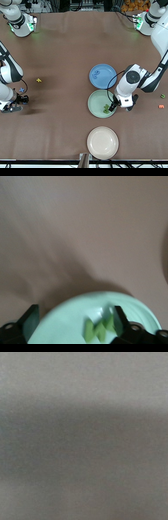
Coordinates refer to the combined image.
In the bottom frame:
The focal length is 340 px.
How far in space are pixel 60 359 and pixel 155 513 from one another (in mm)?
80

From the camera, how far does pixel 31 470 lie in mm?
162

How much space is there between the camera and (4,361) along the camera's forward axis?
16.3 cm

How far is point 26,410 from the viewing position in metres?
0.162

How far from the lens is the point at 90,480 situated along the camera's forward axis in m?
0.156

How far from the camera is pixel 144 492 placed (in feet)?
0.492

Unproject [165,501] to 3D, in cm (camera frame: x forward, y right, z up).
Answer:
(14.8, 3.6, -2.9)

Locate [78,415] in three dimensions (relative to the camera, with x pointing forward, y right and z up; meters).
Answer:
(0.156, -0.002, 0.009)

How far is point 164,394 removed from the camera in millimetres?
147

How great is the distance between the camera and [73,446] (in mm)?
157

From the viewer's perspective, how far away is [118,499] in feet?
0.502

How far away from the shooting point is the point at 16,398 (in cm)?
16.2

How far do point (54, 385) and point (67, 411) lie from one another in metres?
0.012

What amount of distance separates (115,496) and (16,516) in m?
0.048

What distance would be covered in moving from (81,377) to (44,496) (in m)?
0.056

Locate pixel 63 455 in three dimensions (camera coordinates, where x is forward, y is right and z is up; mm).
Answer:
(158, -9, -9)
